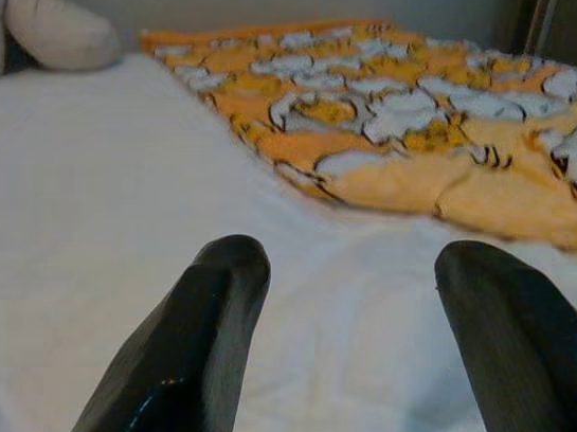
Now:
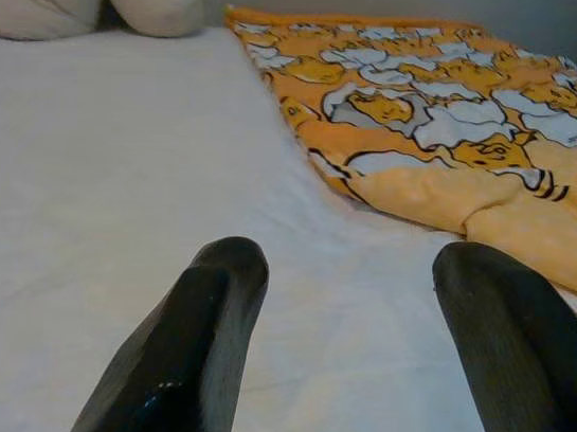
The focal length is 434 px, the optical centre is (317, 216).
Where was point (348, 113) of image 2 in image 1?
[298, 121]
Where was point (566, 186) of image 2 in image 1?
[510, 156]
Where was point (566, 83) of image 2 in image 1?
[477, 64]
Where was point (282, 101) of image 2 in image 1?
[231, 119]
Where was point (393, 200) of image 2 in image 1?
[368, 195]
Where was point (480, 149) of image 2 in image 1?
[425, 135]
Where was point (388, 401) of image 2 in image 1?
[423, 369]
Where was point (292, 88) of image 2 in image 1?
[236, 105]
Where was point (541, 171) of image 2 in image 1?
[484, 145]
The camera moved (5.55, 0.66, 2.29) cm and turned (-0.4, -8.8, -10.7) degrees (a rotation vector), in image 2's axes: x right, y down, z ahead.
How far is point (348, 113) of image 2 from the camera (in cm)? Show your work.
Match in image 1: (298, 121)
Lens distortion: small
Without the rotation = (298, 121) rotated by (0.4, 8.8, 10.7) degrees = (383, 121)
Shift in x = 383 − 348 = 35 px
Pixels from centre = 383 − 317 = 66 px
Depth = (focal length × move right − pixels from centre × move ahead) / shift = (434 × 5.55 − 66 × 2.29) / 35 = (2408.7 − 151.14) / 35 = 2257.56 / 35 = 64.5 cm
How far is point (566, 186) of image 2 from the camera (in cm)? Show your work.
Match in image 1: (510, 156)
Lens distortion: small
Without the rotation = (510, 156) rotated by (0.4, 8.8, 10.7) degrees = (605, 194)
Shift in x = 605 − 566 = 39 px
Pixels from centre = 605 − 317 = 288 px
Depth = (focal length × move right − pixels from centre × move ahead) / shift = (434 × 5.55 − 288 × 2.29) / 39 = (2408.7 − 659.52) / 39 = 1749.18 / 39 = 44.9 cm
